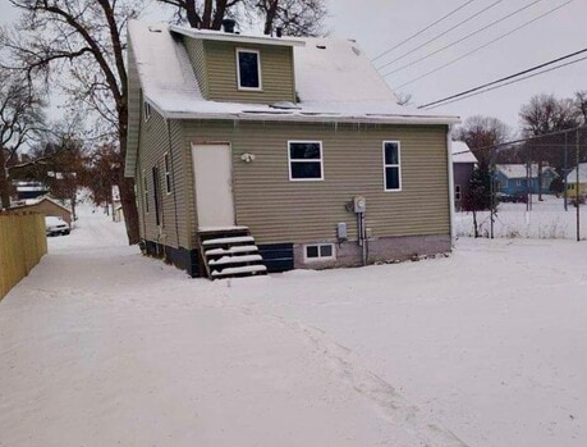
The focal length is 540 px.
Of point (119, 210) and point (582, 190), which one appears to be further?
point (119, 210)

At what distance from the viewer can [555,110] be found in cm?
6191

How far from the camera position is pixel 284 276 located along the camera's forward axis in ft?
38.9

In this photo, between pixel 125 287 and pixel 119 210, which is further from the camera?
pixel 119 210

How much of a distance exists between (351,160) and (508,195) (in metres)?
22.9

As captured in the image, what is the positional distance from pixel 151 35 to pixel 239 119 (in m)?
5.45

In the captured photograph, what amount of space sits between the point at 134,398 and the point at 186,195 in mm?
8011

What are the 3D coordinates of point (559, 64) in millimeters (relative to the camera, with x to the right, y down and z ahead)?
(7895, -4703, 15716)

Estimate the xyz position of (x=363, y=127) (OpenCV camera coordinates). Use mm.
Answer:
(1778, -2399, 13557)

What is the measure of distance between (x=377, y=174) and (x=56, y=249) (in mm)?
20033

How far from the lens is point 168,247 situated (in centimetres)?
1516

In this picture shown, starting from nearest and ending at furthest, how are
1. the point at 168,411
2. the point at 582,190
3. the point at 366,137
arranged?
the point at 168,411 < the point at 366,137 < the point at 582,190

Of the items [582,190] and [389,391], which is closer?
[389,391]

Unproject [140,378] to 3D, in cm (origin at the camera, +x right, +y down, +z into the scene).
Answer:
(-142, 144, 502)

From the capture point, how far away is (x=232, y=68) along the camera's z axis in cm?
1385

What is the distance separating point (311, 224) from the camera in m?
13.0

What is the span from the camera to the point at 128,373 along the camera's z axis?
17.0ft

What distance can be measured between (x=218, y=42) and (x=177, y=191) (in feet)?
12.6

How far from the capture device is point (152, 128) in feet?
51.8

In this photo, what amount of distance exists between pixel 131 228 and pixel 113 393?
70.8 feet

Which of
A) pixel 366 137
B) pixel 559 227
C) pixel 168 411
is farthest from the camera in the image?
pixel 559 227

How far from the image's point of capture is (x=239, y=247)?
11724 millimetres

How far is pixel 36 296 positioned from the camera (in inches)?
407
